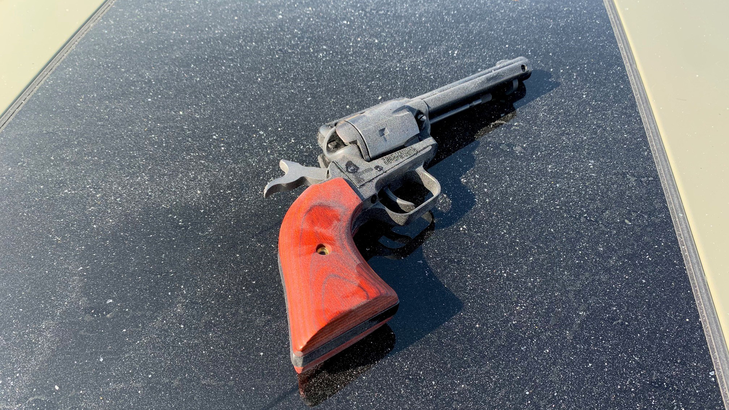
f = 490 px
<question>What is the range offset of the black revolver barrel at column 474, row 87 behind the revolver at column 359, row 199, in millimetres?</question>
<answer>around 76 mm</answer>
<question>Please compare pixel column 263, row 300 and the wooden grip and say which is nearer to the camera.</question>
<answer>the wooden grip</answer>
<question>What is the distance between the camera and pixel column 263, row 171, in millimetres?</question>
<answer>around 358 mm</answer>
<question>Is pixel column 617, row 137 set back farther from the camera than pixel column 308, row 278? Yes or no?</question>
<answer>yes</answer>
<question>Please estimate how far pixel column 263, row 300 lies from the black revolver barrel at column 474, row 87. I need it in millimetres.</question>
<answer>around 219 mm</answer>
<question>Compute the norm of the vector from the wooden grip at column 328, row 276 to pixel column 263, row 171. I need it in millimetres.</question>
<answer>around 128 mm</answer>
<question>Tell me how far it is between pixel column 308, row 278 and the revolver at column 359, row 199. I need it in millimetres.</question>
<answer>around 63 mm</answer>
